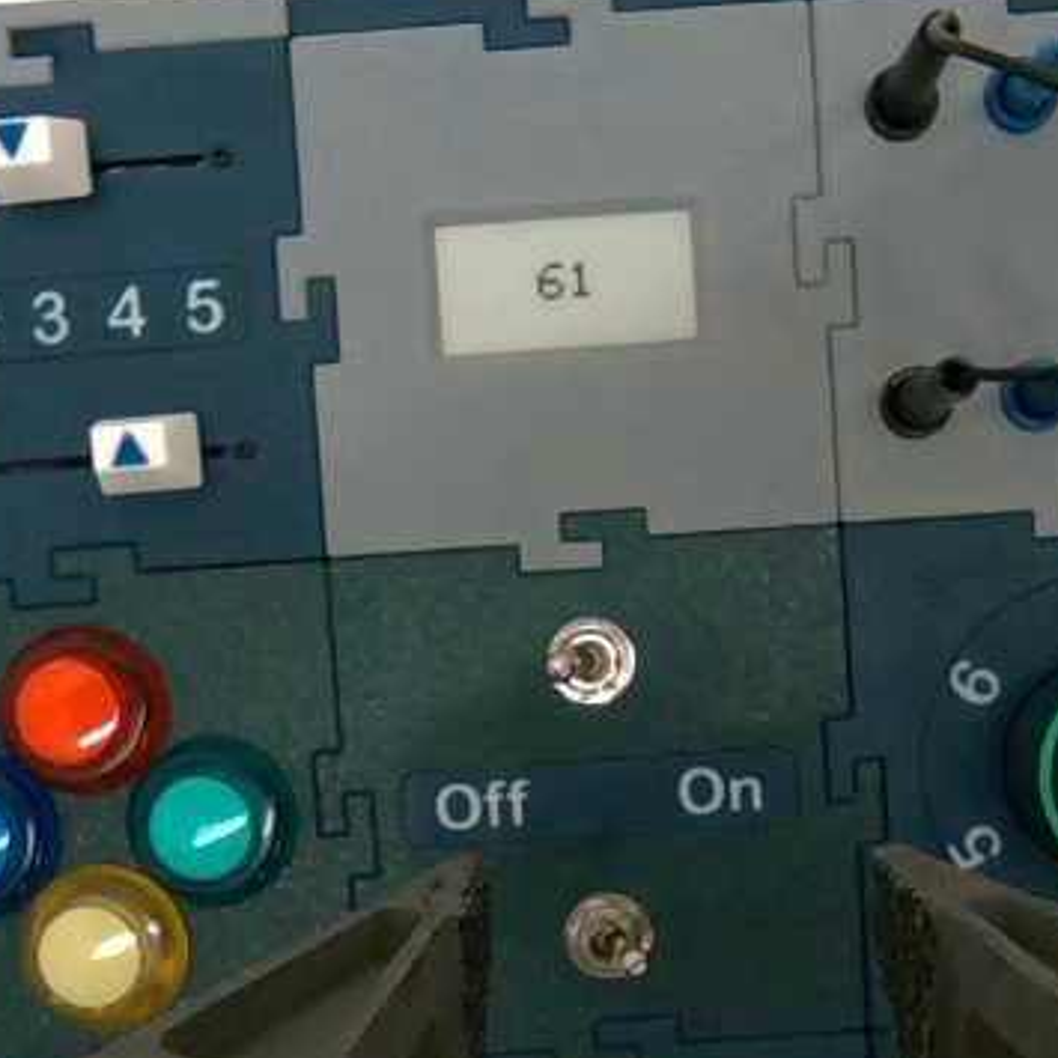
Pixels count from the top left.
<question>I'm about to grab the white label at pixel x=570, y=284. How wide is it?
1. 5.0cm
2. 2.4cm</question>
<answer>2. 2.4cm</answer>
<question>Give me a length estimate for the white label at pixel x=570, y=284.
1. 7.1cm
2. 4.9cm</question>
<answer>2. 4.9cm</answer>
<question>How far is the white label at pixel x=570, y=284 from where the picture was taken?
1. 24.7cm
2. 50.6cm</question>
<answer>1. 24.7cm</answer>
